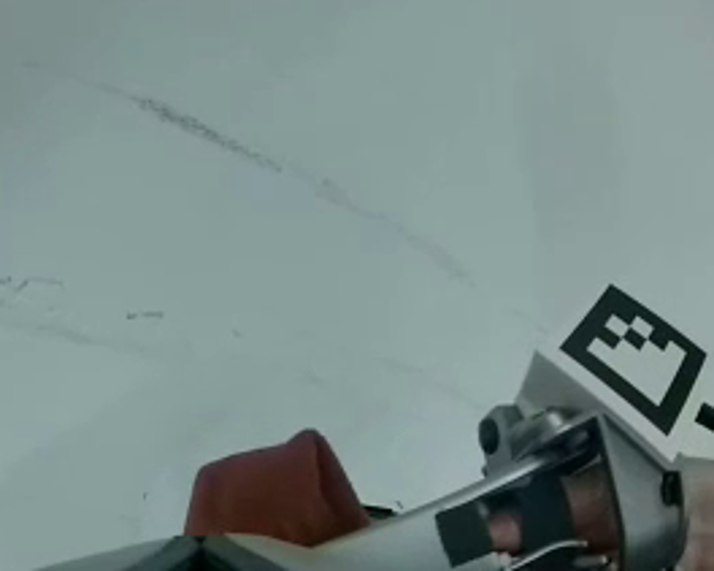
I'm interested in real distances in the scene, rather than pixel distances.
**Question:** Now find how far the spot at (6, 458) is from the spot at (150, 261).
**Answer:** 18.8 centimeters.

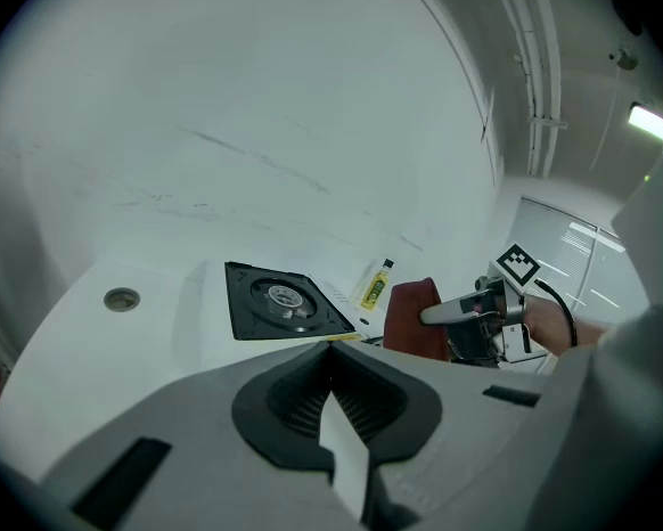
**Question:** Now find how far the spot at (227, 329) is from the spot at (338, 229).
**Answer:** 40.7 centimeters.

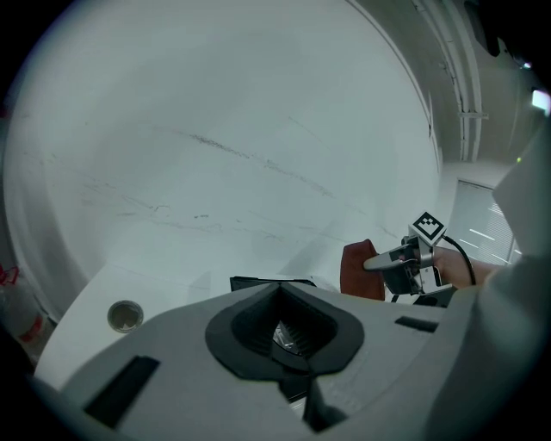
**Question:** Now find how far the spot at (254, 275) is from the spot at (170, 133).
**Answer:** 32.3 centimeters.

